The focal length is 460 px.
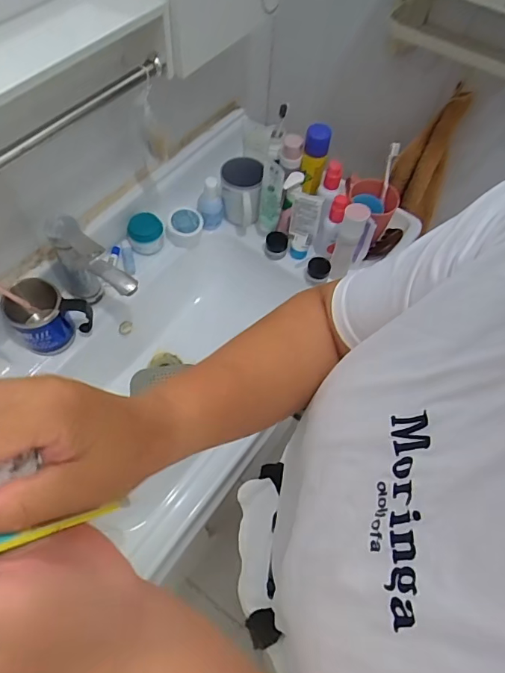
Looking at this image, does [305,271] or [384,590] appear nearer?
[384,590]

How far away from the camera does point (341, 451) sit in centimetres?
29.6

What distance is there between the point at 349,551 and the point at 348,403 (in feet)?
0.30

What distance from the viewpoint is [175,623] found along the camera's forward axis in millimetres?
245

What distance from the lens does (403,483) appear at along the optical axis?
24.5cm

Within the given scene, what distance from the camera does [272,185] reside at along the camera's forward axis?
31.14 inches

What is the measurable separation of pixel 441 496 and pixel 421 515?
14 millimetres

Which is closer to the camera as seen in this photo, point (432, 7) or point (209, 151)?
point (432, 7)

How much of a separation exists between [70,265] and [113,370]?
0.24m

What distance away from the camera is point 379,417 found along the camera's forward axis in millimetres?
275

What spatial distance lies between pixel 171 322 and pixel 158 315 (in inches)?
1.08

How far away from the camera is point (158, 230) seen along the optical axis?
0.86 meters

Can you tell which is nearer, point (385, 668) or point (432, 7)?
point (385, 668)

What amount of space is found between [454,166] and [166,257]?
1.882ft

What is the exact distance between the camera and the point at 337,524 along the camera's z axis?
0.902ft

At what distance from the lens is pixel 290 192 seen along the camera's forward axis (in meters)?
0.79

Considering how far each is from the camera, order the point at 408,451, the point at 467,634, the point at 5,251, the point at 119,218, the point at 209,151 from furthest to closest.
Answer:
the point at 209,151 > the point at 119,218 > the point at 5,251 > the point at 408,451 > the point at 467,634

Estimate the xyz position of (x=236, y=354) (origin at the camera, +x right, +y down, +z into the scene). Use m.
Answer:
(-0.012, 0.013, 0.346)

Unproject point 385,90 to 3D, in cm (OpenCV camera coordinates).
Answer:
(25.1, -46.7, 86.5)

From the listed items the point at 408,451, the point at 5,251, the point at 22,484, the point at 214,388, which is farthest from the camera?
the point at 5,251

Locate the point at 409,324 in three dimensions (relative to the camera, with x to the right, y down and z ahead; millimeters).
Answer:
(102, -8, 297)

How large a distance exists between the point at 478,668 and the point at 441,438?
0.10 metres

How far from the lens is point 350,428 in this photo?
0.967ft
